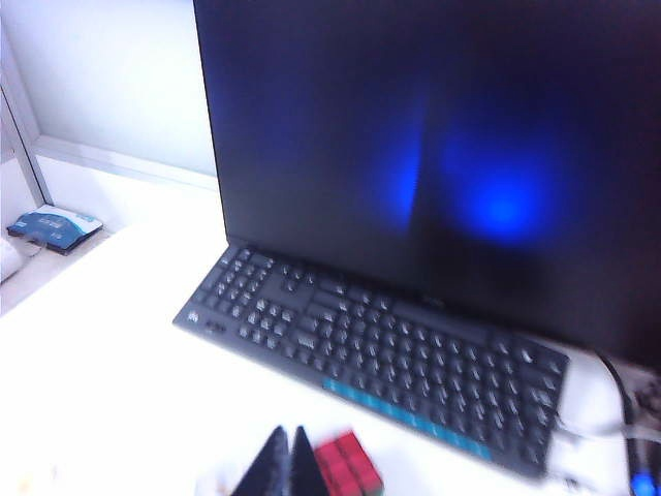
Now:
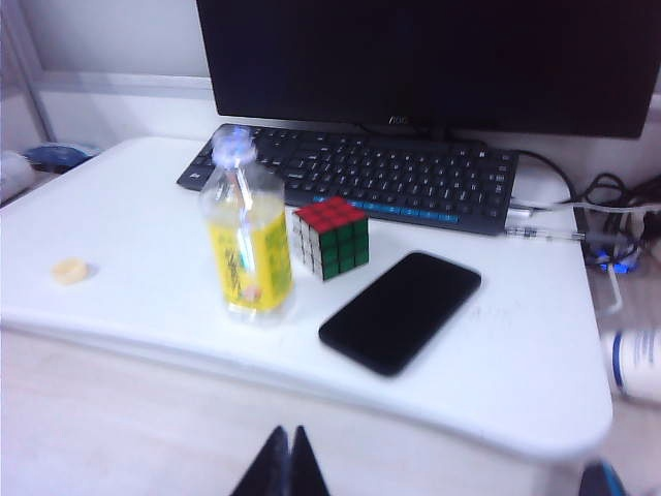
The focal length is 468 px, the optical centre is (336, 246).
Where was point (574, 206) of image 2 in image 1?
[627, 435]
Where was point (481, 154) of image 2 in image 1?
[526, 357]
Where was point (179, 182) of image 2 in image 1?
[175, 323]
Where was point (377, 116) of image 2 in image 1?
[408, 287]
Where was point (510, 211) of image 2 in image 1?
[553, 440]
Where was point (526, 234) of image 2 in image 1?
[569, 483]
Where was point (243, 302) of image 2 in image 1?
out of view
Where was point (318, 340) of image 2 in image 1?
out of view
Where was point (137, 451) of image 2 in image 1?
out of view
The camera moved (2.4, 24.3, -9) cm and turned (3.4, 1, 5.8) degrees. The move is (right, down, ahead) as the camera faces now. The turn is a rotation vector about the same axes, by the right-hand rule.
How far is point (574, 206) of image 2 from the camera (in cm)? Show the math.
Same point in image 1: (627, 435)
Lens distortion: small
Corrected for the turn = (627, 435) rotated by (-3.4, -1, -5.8) degrees = (642, 435)
Parallax in y = 435 - 206 = 229 px
Pixels from centre = 435 - 246 = 189 px
Depth = (focal length · move down - pixels from centre · move ahead) / parallax = (468 · 24.3 - 189 · (-9)) / 229 = (11372.4 - (-1701)) / 229 = 13073.4 / 229 = 57.1 cm
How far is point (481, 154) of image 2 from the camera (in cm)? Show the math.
Same point in image 1: (526, 357)
Lens distortion: small
Corrected for the turn = (526, 357) rotated by (-3.4, -1, -5.8) degrees = (531, 366)
Parallax in y = 366 - 154 = 212 px
Pixels from centre = 366 - 246 = 120 px
Depth = (focal length · move down - pixels from centre · move ahead) / parallax = (468 · 24.3 - 120 · (-9)) / 212 = (11372.4 - (-1080)) / 212 = 12452.4 / 212 = 58.7 cm
